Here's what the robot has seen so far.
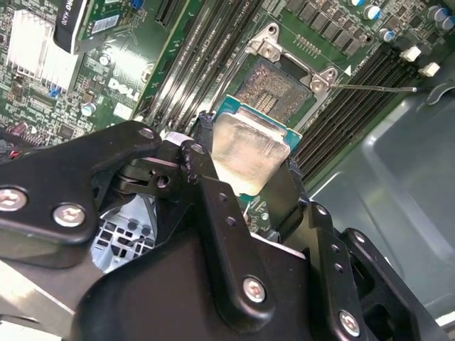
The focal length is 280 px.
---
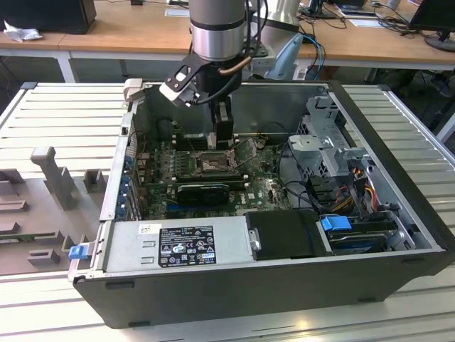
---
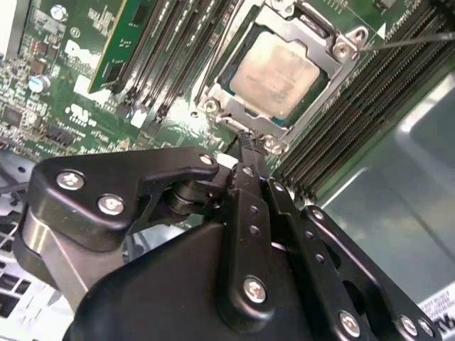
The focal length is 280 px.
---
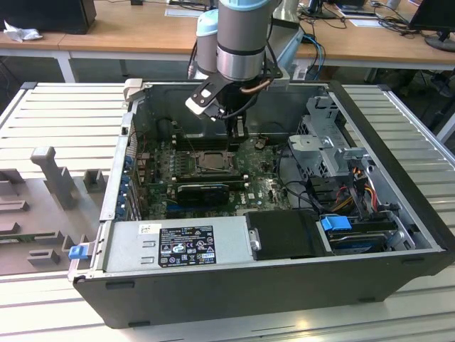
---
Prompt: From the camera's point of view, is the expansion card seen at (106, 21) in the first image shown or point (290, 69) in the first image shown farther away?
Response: point (290, 69) in the first image shown

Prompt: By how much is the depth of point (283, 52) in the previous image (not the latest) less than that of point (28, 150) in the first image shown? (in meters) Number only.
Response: 0.088

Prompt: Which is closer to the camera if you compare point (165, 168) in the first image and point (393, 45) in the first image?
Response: point (165, 168) in the first image

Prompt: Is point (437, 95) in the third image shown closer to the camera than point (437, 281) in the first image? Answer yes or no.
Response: no

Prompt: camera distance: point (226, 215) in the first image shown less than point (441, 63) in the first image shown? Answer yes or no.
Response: yes

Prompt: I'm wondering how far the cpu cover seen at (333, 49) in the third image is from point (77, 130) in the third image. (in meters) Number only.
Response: 0.172

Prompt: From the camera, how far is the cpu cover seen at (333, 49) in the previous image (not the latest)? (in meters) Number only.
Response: 0.161

